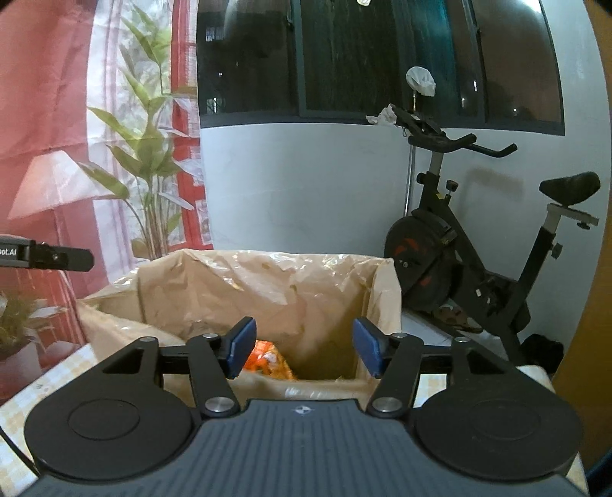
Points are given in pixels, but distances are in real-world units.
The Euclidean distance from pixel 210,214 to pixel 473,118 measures 138 cm.
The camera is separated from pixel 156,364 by 7 cm.
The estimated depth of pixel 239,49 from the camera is 112 cm.
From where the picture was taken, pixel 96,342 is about 22 cm away.
